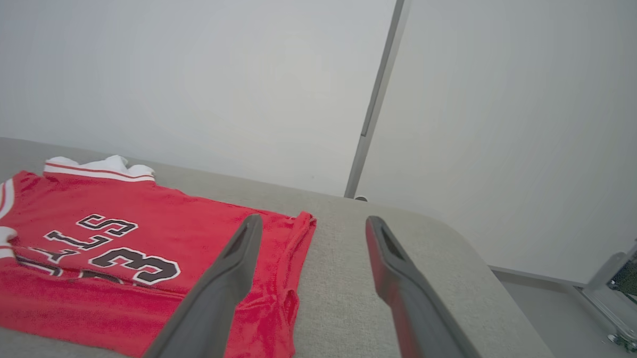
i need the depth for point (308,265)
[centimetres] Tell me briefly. Point (308,265) sits about 32.1cm away.
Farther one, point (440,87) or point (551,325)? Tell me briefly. Point (551,325) is further away.
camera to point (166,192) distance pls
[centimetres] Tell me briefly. I'd estimate 37.0cm.
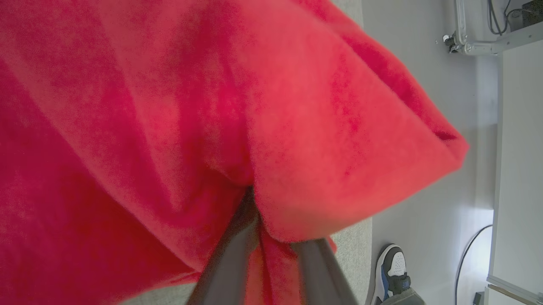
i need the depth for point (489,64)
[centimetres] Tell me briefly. Point (489,64) sits about 68.0cm away.
